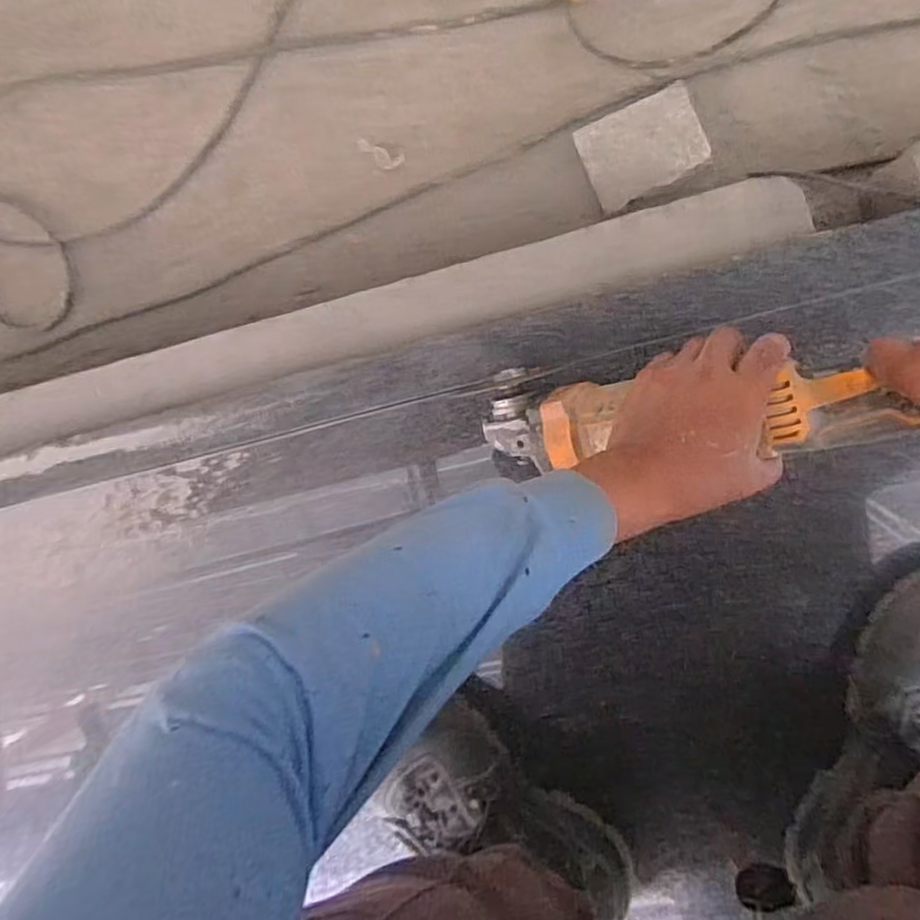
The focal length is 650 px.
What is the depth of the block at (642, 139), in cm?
70.4
